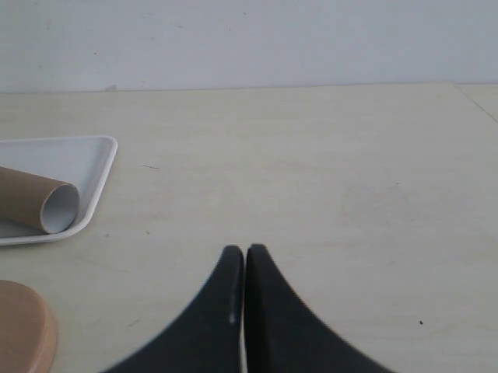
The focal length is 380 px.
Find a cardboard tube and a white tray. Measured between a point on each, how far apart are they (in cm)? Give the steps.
Cardboard tube: pixel (43, 203), depth: about 35.6 cm
White tray: pixel (80, 161), depth: about 48.5 cm
Difference across the image: about 4.8 cm
Depth difference = 48.5 - 35.6 = 12.9 cm
Distance = sqrt(difference across the image^2 + depth difference^2) = sqrt(4.8^2 + 12.9^2) = 13.8 cm
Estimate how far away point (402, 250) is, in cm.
35.4
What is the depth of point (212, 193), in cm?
42.9
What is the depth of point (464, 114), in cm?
57.0
